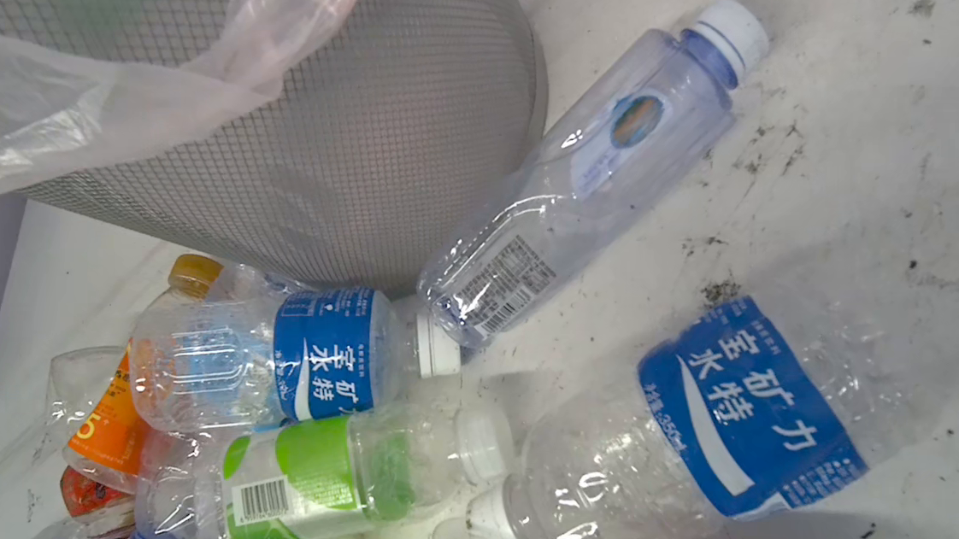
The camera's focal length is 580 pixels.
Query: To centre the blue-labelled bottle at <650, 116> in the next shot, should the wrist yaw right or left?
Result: Right.
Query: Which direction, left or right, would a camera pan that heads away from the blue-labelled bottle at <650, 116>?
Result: Left.
